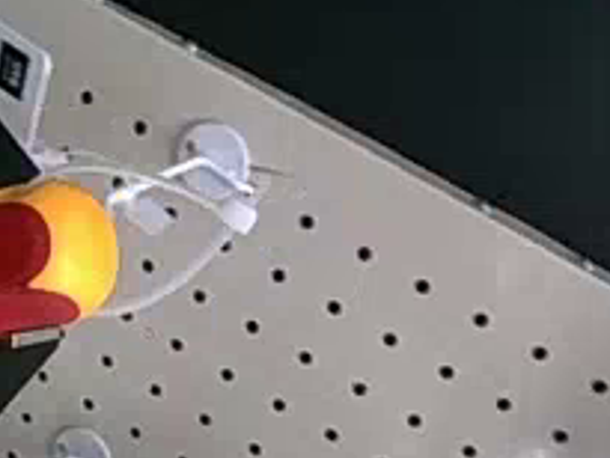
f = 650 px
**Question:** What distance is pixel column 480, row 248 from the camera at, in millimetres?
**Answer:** I'd say 268 millimetres.

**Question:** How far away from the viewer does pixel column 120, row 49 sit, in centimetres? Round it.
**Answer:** Estimated at 29 centimetres.

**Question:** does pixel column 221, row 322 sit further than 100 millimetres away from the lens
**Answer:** Yes

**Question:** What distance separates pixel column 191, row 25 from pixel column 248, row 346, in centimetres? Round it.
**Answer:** Around 15 centimetres.

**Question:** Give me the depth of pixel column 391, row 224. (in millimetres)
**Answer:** Approximately 275 millimetres.

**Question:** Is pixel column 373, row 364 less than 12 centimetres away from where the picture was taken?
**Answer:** No

